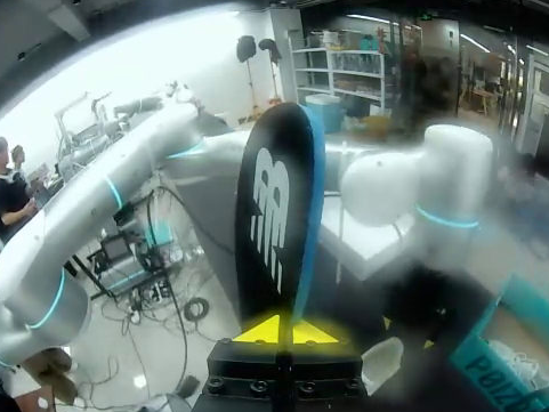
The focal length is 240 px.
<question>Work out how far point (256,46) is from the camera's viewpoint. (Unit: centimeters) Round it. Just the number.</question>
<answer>408</answer>
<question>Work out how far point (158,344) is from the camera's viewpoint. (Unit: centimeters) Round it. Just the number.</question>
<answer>135</answer>
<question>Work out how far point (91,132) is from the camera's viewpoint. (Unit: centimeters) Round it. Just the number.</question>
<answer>133</answer>
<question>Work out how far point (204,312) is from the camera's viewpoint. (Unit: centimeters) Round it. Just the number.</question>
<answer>154</answer>
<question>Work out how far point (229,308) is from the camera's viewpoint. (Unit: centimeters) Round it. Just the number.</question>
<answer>155</answer>
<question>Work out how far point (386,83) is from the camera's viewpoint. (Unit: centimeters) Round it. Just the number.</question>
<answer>289</answer>
